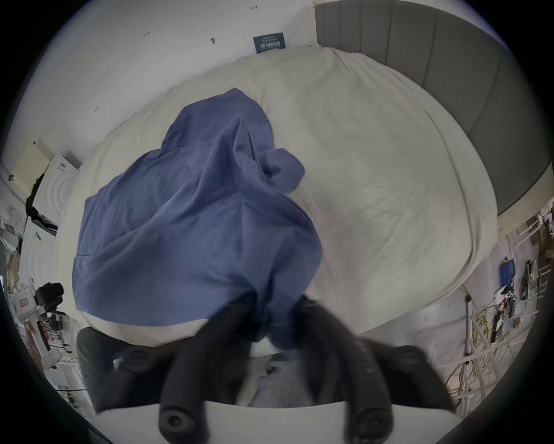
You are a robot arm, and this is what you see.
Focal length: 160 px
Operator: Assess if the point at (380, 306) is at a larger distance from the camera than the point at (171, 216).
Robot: No.
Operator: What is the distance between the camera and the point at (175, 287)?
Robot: 17.9 centimeters.
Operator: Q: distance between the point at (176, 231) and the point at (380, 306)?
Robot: 26.5 centimeters.
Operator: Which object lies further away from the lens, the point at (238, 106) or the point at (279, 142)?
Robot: The point at (238, 106).
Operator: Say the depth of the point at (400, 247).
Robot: 14.7 centimeters.
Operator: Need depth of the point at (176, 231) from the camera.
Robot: 19.7 centimeters.
